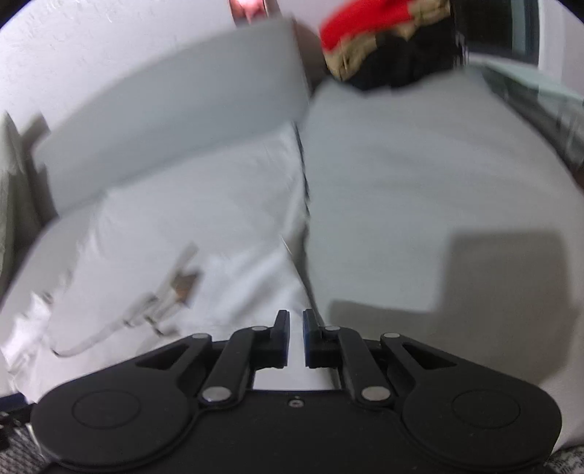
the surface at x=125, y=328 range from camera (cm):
22.7
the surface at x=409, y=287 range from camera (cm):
16.7
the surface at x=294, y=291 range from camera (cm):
22.2
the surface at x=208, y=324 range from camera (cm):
21.0
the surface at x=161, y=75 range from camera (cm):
41.0
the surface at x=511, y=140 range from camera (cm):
18.0
